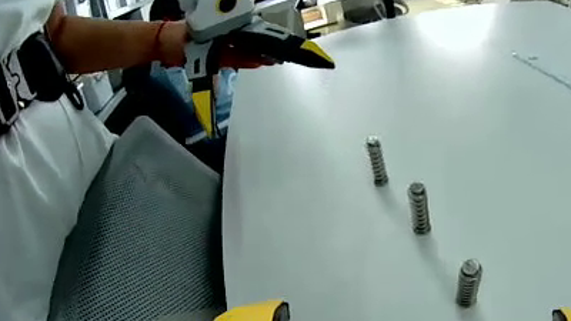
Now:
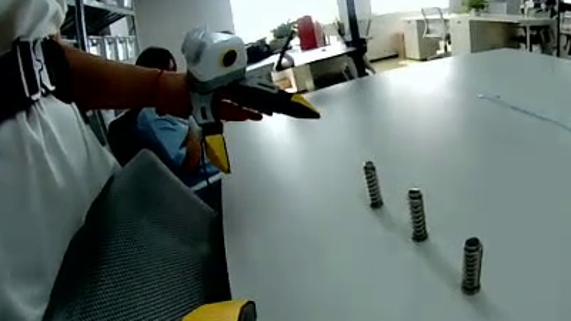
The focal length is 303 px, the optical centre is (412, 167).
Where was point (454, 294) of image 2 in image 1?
[448, 306]
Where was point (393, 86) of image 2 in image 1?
[420, 34]
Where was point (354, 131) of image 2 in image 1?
[372, 85]
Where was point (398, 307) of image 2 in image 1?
[388, 311]
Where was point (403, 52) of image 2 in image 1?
out of view
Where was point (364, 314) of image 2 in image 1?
[352, 313]
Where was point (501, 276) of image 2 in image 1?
[502, 290]
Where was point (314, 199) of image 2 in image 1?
[318, 166]
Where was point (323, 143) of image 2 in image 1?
[336, 96]
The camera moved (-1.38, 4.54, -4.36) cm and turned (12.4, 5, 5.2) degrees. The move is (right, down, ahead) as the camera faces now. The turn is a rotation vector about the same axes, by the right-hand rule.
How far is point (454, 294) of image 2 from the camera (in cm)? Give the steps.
Match in image 1: (448, 306)
Lens distortion: too large to triangulate
Estimated depth ≈ 24.2 cm
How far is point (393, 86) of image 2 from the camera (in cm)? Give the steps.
Match in image 1: (420, 34)
Lens distortion: too large to triangulate
Estimated depth ≈ 81.1 cm
